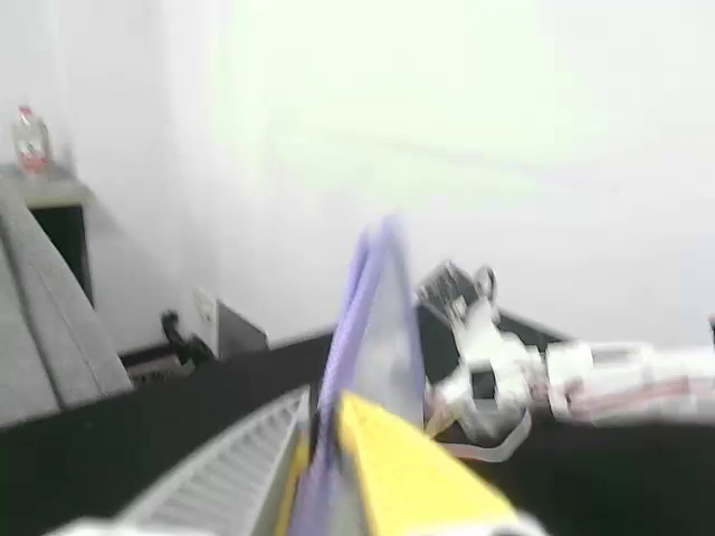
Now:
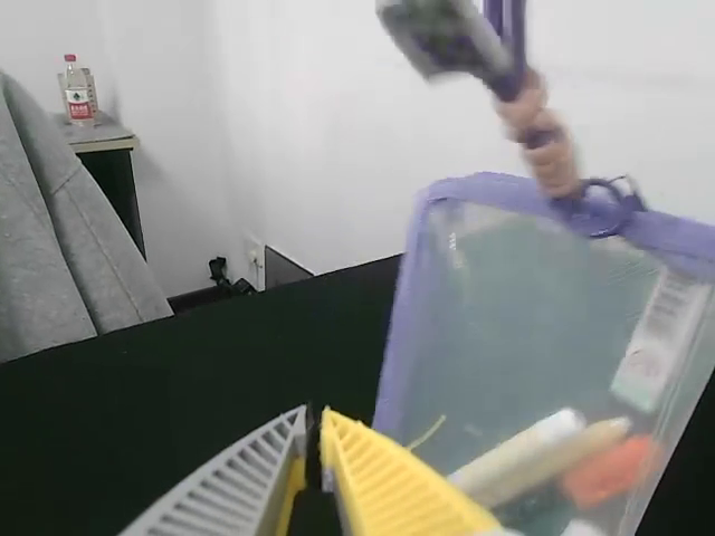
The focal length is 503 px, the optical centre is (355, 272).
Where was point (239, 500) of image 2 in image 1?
on the gripper
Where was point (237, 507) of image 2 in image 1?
on the gripper
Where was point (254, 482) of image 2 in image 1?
on the gripper
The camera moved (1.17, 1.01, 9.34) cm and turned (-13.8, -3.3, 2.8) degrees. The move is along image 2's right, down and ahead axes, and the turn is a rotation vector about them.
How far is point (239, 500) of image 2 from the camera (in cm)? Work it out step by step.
Match in image 1: it moves with the camera, so can't triangulate
Depth ≈ 8.4 cm
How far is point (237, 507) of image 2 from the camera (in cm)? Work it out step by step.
Match in image 1: it moves with the camera, so can't triangulate
Depth ≈ 8.3 cm
